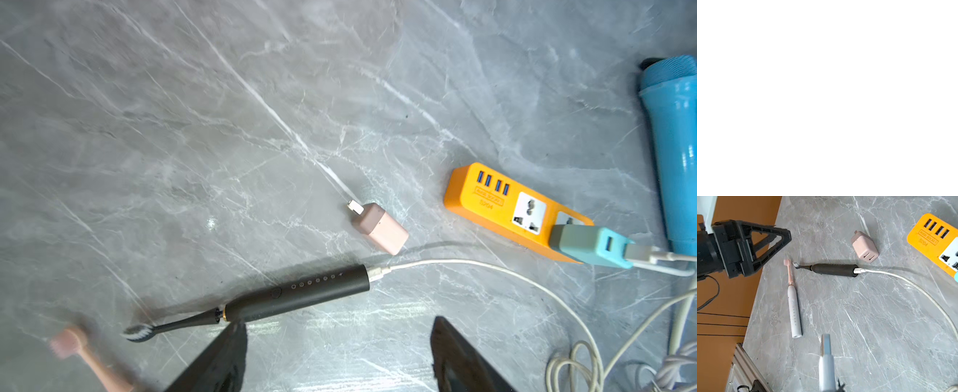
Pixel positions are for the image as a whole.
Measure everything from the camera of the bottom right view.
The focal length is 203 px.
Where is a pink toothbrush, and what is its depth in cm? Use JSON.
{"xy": [794, 305], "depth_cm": 53.9}
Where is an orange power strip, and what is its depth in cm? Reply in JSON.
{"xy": [930, 235], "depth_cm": 29.5}
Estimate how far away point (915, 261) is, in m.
0.34
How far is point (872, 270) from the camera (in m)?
0.40
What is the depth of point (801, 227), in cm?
60.8
